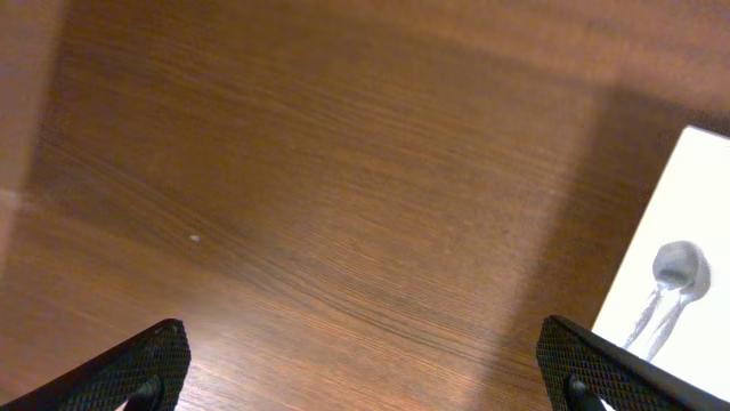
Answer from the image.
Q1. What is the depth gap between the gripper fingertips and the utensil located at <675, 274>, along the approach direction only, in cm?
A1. 16.9 centimetres

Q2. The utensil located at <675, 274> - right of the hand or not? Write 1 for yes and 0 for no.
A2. 1

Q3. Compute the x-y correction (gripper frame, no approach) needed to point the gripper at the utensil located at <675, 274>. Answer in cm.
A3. right by 24.7 centimetres and down by 10.5 centimetres

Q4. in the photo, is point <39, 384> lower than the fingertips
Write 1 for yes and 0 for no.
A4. 1

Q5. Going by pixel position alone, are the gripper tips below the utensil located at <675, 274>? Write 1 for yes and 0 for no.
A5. 1

